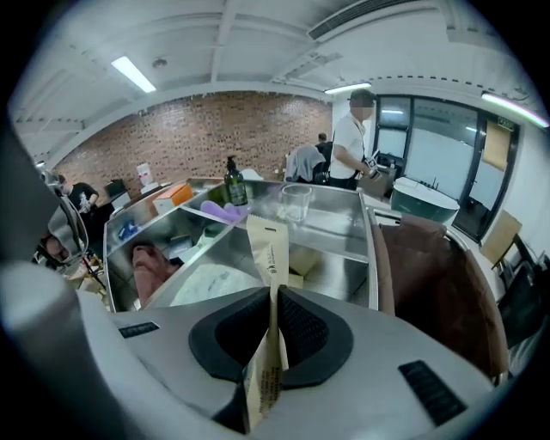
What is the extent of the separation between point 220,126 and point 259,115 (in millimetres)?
1176

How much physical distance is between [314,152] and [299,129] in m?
2.75

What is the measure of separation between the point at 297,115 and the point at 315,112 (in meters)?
0.82

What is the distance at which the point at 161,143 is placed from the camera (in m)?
2.46

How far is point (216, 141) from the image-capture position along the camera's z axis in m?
3.10

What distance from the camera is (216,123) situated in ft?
9.34

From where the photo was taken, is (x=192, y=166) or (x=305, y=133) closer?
(x=192, y=166)

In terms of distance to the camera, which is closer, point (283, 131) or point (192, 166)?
point (192, 166)

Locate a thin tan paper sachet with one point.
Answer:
(268, 250)

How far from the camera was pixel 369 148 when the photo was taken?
333.3 centimetres

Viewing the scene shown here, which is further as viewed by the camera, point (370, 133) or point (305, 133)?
point (305, 133)

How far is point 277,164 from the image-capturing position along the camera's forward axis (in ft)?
13.85

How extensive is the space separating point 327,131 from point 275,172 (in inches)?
110.66

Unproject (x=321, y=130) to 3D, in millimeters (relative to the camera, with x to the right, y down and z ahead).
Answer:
(1977, -3492, 4165)

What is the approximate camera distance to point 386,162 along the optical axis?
3.24 meters

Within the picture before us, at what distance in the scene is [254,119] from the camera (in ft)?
10.45

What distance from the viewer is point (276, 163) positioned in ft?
13.74

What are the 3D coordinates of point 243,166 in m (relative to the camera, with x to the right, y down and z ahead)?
(-0.813, -1.707, 3.783)
